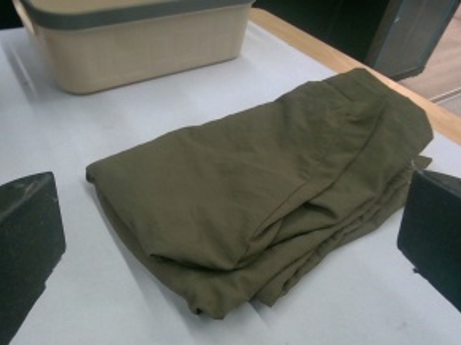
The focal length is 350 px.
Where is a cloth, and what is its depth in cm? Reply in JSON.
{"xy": [236, 197], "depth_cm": 26.0}
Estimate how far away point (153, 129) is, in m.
0.350
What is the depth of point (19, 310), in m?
0.071
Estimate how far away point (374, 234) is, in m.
0.277
